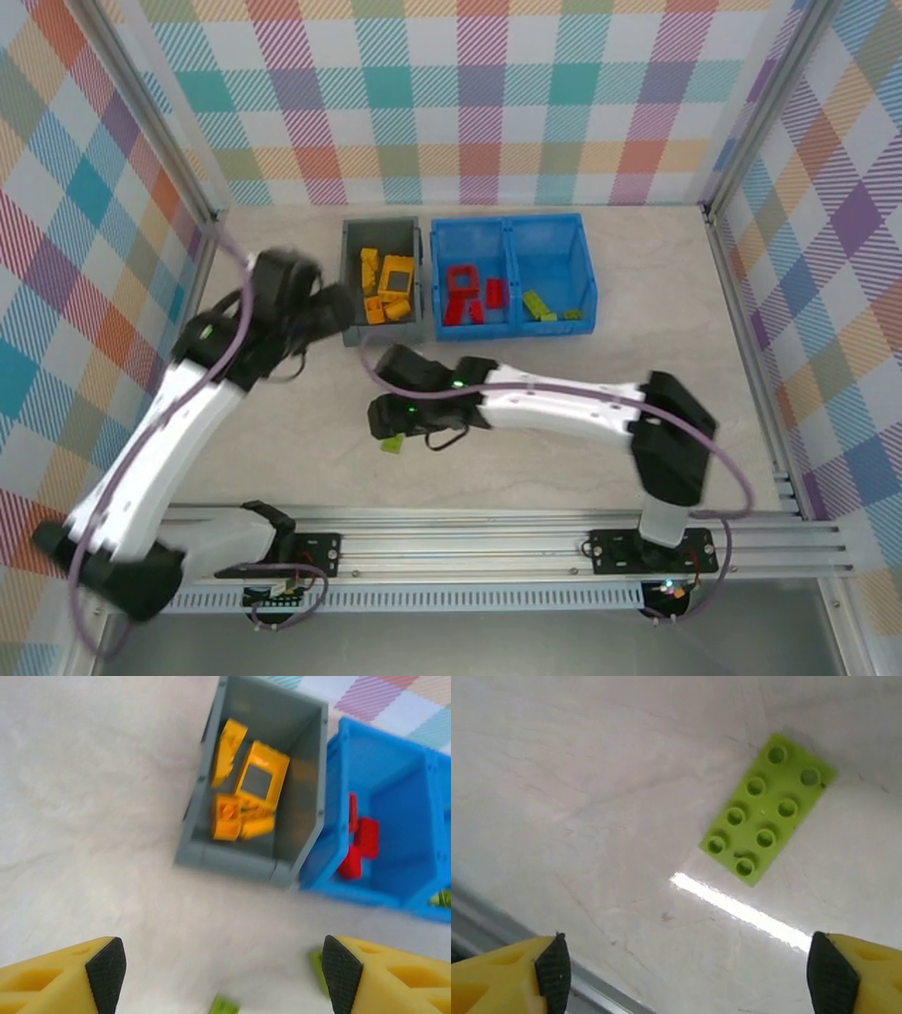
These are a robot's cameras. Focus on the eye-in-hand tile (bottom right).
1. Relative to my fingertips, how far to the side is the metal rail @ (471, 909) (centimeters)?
Looks like 14.0 cm left.
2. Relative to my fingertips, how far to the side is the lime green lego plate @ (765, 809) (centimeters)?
Looks like 3.4 cm right.
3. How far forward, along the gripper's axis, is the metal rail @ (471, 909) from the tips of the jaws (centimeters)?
Approx. 14.7 cm.
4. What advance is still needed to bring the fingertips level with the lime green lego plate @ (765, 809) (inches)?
Roughly 3.7 in.
